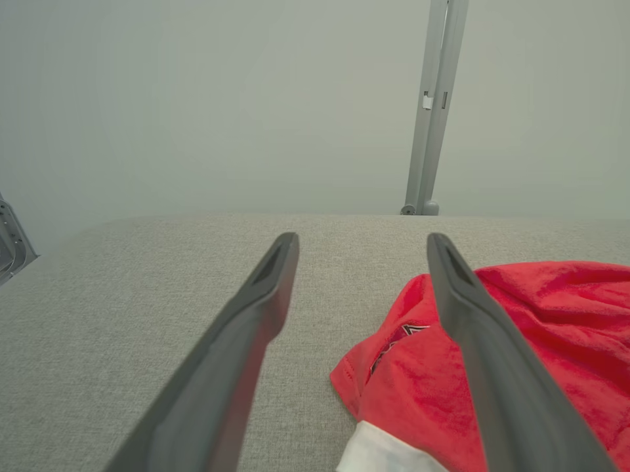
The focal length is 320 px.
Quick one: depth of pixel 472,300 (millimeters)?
Depth: 73 millimeters.

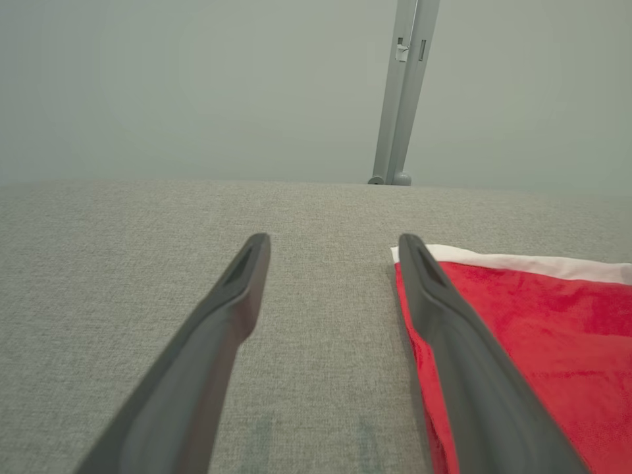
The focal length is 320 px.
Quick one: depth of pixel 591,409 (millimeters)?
Depth: 151 millimeters.

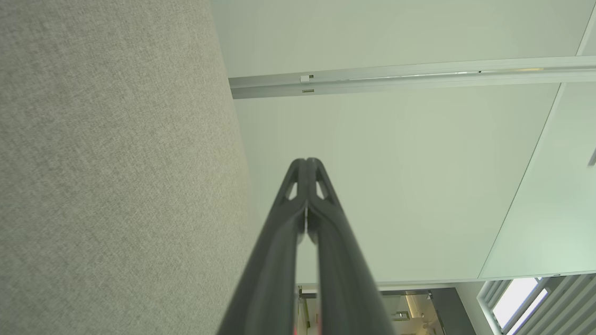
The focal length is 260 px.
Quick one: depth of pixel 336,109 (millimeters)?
Depth: 776 millimeters.

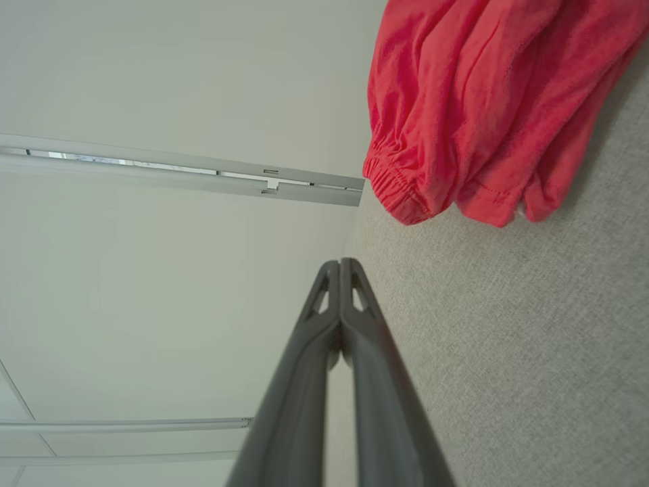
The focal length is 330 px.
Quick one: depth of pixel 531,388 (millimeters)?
Depth: 162 millimeters.

